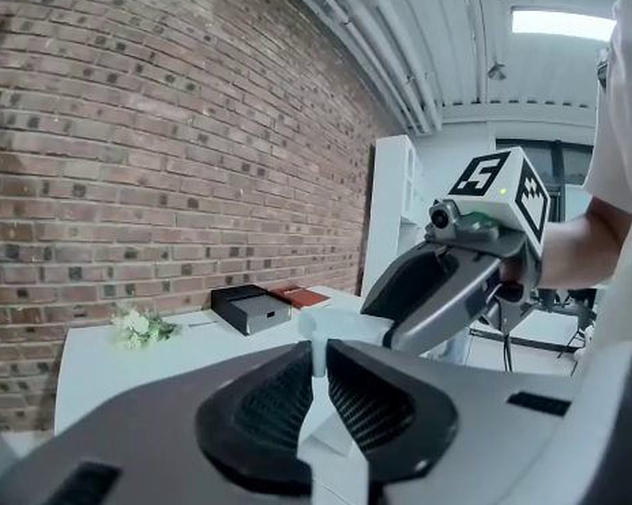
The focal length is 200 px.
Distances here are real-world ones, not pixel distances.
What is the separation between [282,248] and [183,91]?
2.586 ft

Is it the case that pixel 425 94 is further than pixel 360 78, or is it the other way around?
pixel 425 94

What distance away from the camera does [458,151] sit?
7.096 ft

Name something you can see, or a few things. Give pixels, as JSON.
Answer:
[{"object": "case", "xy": [338, 328]}]

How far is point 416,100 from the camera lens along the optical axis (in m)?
1.625

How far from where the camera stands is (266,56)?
70.8 cm

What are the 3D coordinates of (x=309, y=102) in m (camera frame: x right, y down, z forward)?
(-0.034, -0.840, 0.983)

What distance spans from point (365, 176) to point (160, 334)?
5.380ft

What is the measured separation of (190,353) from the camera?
47.3cm

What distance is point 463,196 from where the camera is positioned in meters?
0.149

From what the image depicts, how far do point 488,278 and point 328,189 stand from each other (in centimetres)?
118.8

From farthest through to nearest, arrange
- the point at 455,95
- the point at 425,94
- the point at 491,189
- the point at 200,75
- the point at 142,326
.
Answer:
the point at 455,95
the point at 425,94
the point at 200,75
the point at 142,326
the point at 491,189

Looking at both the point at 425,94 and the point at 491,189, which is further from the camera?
the point at 425,94

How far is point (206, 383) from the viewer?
2.60 inches

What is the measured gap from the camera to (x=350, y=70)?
123.4 cm

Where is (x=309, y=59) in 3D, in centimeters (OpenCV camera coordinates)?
(-3.4, -112.8, 91.0)

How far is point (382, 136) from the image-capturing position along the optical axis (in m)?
1.781

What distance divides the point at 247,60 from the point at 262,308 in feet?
3.372
